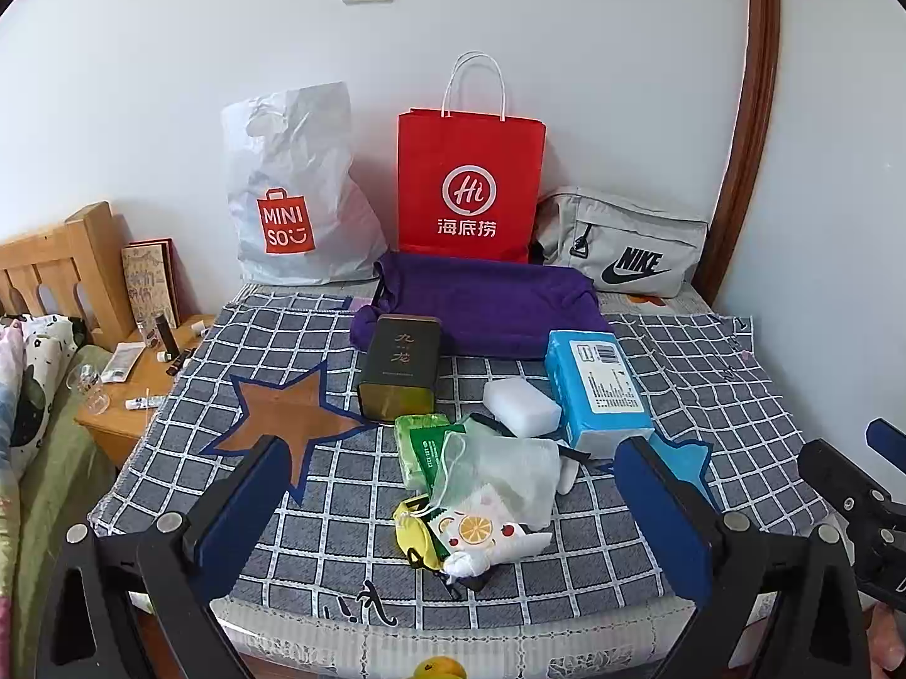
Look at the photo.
A gripper closing on the dark tin needs an opening of about 3.1 inches.
The bedside stand is at a depth of 23.9 inches.
Looking at the fruit-print pouch and the folded purple cloth at (492, 301), what sits nearer the lens is the fruit-print pouch.
The green tissue pack at (408, 449) appears at a camera distance of 13.9 inches.
Out of the checked cloth at (700, 370) and the grey Nike bag at (624, 251), closest to the camera is the checked cloth.
A string stretched from the red paper bag at (470, 188) to the white sponge at (520, 408) would measure 14.4 inches.
